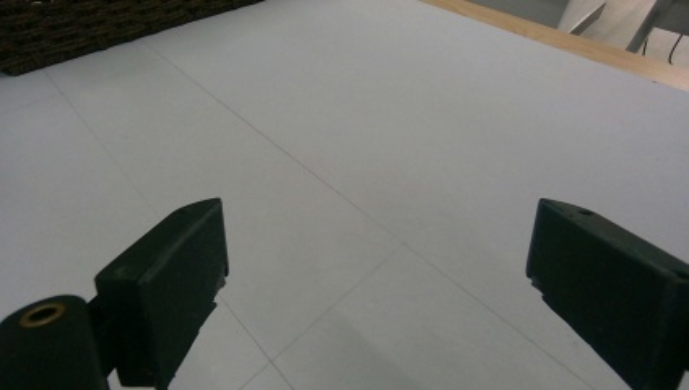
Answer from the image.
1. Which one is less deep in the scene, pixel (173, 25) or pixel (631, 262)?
Pixel (631, 262).
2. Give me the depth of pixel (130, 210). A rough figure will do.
22 cm.
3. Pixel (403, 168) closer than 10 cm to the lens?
No.
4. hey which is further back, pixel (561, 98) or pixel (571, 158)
Pixel (561, 98).
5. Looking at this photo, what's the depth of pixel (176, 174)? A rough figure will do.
24 cm.
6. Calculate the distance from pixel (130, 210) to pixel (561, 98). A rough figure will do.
34 cm.
